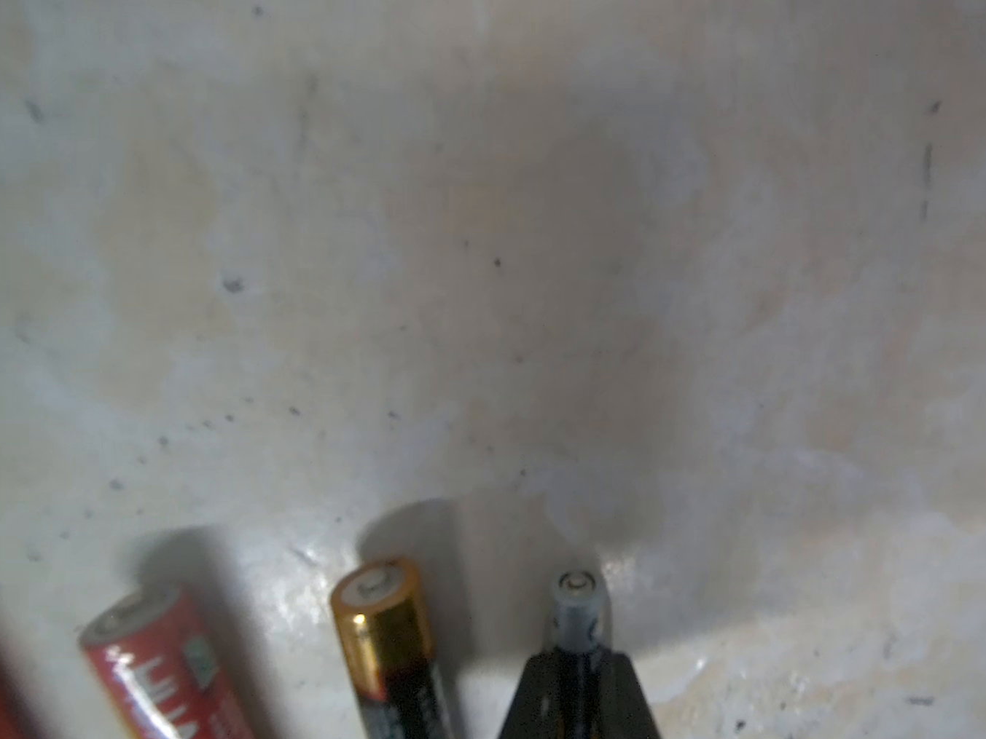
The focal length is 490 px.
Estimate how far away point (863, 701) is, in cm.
11.5
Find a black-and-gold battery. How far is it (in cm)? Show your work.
Pixel: (379, 603)
Opposite edges: (360, 711), (441, 694)
Span in the image = √((441 - 360)² + (711 - 694)²) = 83 px
Real span ≈ 1.3 cm
Distance from the camera = focal length × real span / span in the image = 490 × 1.3 / 83 = 7.7 cm
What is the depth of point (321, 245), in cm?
7.2
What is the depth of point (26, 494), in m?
0.07
